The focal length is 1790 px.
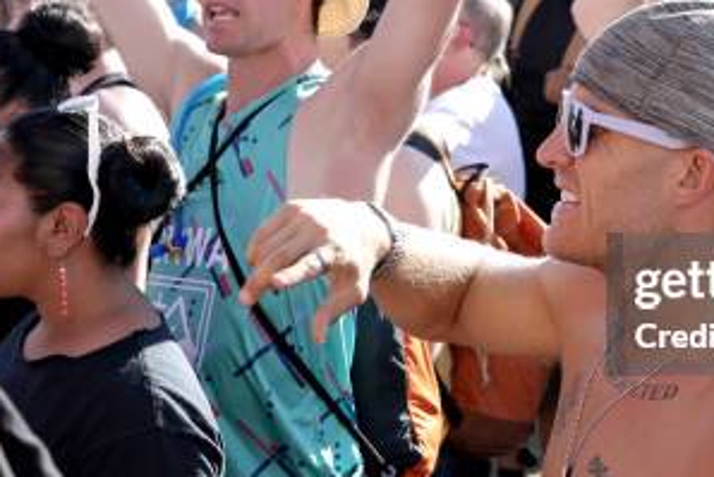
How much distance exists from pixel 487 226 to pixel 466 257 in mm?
1317

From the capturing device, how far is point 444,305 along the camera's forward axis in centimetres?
294

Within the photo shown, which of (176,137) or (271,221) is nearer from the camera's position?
(271,221)

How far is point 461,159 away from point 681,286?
276 cm

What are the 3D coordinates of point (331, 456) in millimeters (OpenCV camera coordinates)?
(-49, 438, 3642)

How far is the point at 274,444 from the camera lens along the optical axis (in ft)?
11.8

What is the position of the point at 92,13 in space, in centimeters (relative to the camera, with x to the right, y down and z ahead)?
(-76, -65, 521)

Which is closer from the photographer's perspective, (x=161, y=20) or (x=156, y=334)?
(x=156, y=334)

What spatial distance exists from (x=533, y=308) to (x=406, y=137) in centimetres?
99

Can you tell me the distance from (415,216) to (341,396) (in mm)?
595

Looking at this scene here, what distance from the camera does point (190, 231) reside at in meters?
3.69

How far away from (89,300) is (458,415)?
1.41m

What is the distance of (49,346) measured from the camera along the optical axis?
335 centimetres

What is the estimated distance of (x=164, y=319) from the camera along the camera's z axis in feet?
11.4

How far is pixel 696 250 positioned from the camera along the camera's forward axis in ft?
8.70

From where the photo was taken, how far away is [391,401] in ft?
12.5

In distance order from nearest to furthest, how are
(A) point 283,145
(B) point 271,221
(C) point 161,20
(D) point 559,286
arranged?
(B) point 271,221, (D) point 559,286, (A) point 283,145, (C) point 161,20

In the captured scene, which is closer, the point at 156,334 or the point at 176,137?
the point at 156,334

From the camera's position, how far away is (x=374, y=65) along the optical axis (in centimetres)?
349

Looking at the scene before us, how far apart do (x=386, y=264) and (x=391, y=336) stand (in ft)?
3.50

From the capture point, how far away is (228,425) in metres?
3.61

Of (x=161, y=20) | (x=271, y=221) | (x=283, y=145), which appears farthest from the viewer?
(x=161, y=20)

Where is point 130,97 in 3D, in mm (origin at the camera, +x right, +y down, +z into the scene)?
(-551, -345, 4400)
